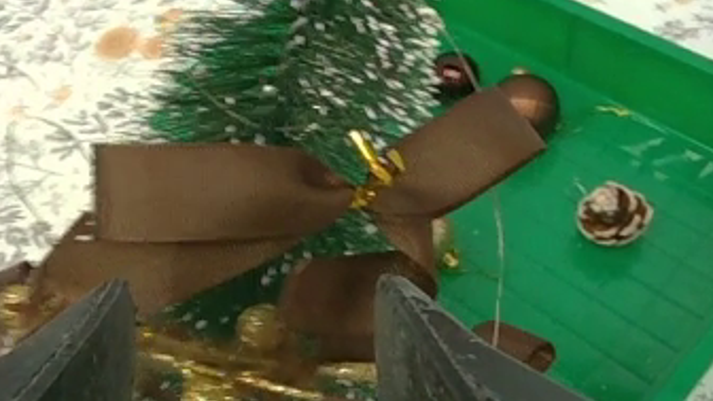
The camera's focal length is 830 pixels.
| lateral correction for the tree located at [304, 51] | right |
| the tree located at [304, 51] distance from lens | 18cm |
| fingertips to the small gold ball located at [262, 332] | 5cm |
